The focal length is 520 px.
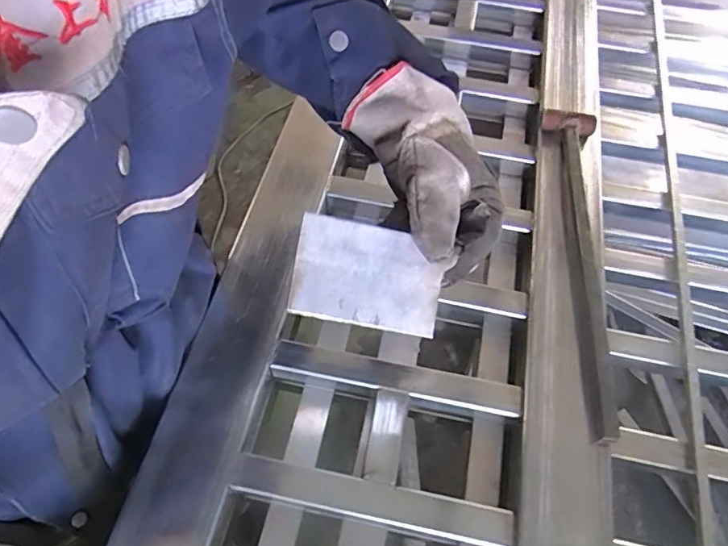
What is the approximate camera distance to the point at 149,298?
36.2cm

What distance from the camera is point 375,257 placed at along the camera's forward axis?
36.5cm

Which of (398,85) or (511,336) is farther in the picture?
(511,336)

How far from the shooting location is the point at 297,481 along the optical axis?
44.5cm

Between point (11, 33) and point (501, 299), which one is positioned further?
point (501, 299)

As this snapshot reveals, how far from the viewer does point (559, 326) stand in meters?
0.511

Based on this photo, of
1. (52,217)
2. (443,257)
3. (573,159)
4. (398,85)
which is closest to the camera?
(52,217)

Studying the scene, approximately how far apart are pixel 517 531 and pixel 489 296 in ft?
0.746

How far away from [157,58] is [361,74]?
0.170 meters

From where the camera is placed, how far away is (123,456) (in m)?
0.461

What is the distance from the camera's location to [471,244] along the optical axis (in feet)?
1.221

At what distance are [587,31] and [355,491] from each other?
72.8 centimetres

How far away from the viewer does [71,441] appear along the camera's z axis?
391mm

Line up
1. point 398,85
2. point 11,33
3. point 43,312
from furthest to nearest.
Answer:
1. point 398,85
2. point 43,312
3. point 11,33

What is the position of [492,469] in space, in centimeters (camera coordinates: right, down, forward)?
(11.7, 17.9, 46.5)

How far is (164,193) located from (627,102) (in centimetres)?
70.9

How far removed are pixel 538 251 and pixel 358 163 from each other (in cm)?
26.8

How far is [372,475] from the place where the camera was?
44.2cm

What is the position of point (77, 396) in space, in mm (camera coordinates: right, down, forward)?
(-204, 88, 369)

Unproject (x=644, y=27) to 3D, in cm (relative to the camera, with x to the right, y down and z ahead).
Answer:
(48.1, -41.9, 88.3)

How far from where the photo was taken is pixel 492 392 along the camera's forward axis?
490mm

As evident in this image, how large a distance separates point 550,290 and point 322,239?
29.2cm

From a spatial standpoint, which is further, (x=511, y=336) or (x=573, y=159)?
(x=573, y=159)
